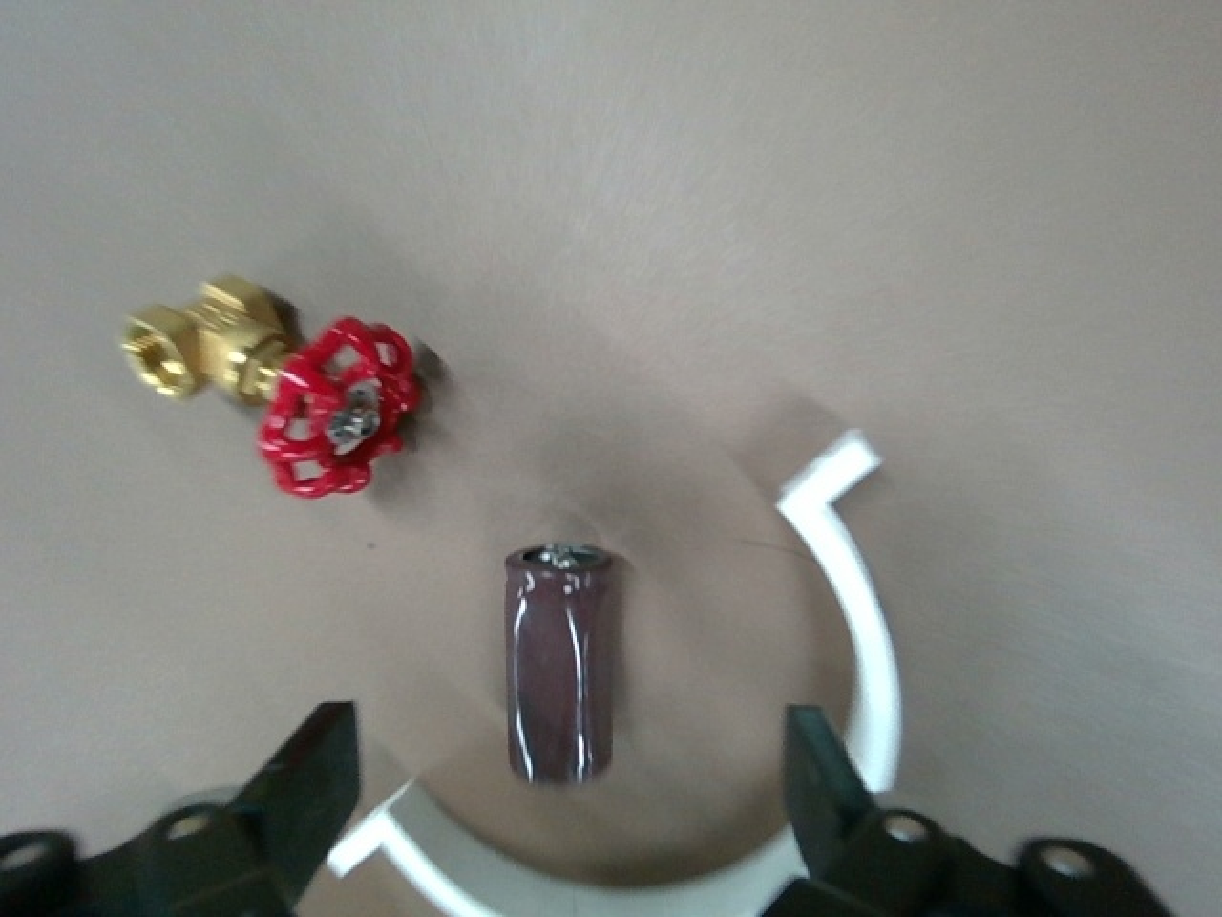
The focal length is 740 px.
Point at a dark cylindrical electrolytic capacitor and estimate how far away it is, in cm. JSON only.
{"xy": [558, 661], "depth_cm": 20.0}
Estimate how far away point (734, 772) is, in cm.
21.8
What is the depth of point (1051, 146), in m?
0.180
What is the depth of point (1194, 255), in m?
0.177
